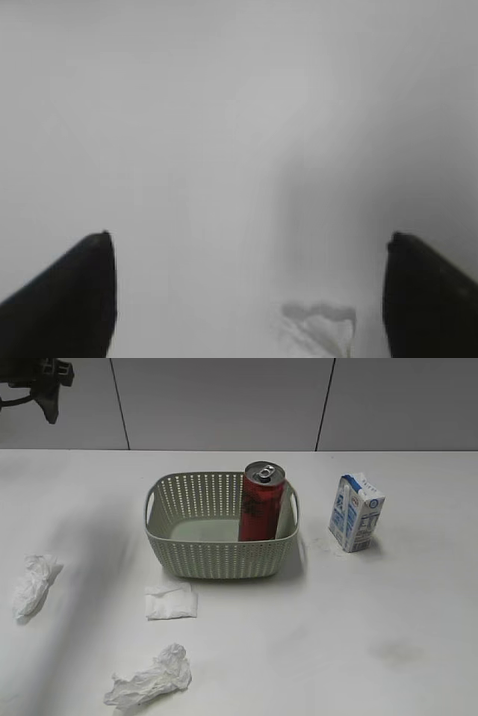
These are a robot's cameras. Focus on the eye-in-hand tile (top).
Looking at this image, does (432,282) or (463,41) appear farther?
(463,41)

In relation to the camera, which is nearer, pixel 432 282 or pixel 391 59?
pixel 432 282

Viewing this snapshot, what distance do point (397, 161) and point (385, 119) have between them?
0.087 ft

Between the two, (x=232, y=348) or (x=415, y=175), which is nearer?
(x=415, y=175)

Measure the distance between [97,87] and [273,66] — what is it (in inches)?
4.84

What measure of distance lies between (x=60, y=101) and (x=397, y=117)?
22.6 cm

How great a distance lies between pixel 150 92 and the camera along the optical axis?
0.347 m

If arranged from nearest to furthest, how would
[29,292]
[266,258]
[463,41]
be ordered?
[29,292], [463,41], [266,258]

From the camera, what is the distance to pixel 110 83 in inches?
13.89

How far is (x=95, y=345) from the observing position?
110 mm

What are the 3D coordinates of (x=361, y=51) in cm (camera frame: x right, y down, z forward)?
(7.6, -7.8, 31.6)

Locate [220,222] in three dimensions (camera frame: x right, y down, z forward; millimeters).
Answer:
(-12, 28, 342)

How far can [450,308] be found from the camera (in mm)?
88

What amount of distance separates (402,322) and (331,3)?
25.1 centimetres

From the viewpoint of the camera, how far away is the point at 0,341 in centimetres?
7.8

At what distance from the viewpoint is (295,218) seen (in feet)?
1.087

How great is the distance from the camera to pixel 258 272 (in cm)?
33.8

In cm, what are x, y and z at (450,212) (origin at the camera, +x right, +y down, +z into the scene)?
(12.4, 2.0, 31.1)

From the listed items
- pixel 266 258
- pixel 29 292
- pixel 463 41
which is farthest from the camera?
pixel 266 258

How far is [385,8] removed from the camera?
311 mm

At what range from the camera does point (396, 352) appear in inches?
4.51

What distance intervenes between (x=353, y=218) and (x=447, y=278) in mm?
229

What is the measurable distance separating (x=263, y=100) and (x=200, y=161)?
0.058 m
